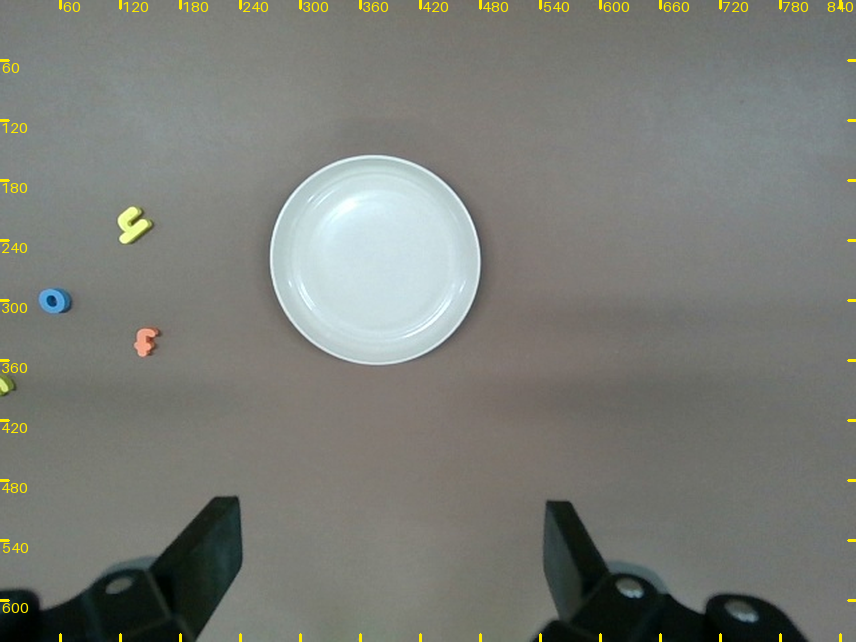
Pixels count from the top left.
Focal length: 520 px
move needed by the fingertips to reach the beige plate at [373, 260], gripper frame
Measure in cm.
left: 4.2, up: 8.1, forward: 35.7
